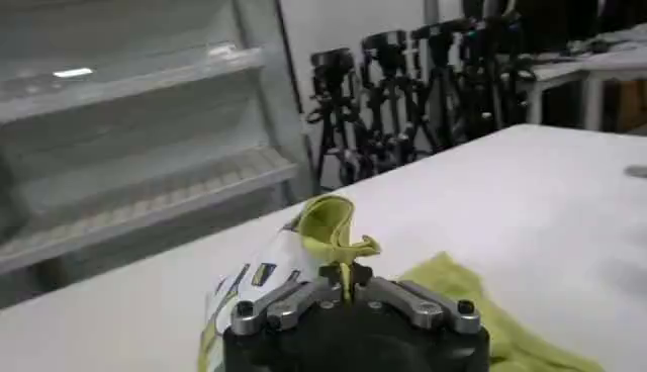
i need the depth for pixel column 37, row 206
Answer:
116.9 centimeters
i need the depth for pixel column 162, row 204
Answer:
101.4 centimeters
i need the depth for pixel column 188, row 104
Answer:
126.8 centimeters
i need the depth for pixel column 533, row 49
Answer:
171.1 centimeters
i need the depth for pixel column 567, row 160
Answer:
61.8 centimeters
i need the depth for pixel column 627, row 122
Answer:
200.3 centimeters
